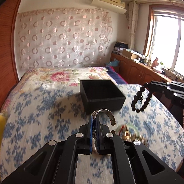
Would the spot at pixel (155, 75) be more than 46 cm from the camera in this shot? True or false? True.
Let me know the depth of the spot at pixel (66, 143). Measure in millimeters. Approximately 64 mm.
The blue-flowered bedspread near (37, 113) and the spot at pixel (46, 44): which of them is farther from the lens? The spot at pixel (46, 44).
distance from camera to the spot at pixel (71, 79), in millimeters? Approximately 1060 mm.
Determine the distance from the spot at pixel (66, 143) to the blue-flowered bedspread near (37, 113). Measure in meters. Approximately 0.231 m.
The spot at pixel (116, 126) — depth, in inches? Approximately 9.2 in.
